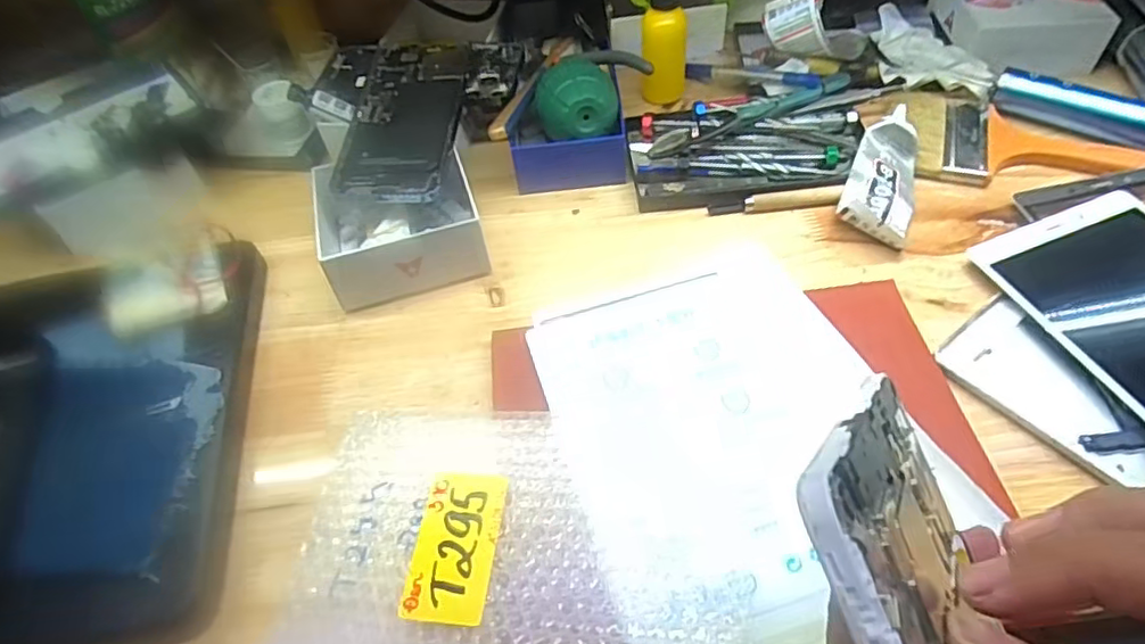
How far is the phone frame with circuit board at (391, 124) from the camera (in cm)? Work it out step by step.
Edge pixels: (418, 46), (384, 202)
Real size ≈ 11.6 cm
Size in the image = sqrt((418 - 384)^2 + (202 - 46)^2) = 160 px
Focal length ≈ 650 px
Depth = focal length * real size / size in the image = 650 * 11.6 / 160 = 47.1 cm
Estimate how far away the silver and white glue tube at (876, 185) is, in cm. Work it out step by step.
Edge pixels: (905, 104), (863, 233)
Real size ≈ 9.4 cm
Size in the image = sqrt((905 - 863)^2 + (233 - 104)^2) = 136 px
Depth = focal length * real size / size in the image = 650 * 9.4 / 136 = 44.9 cm
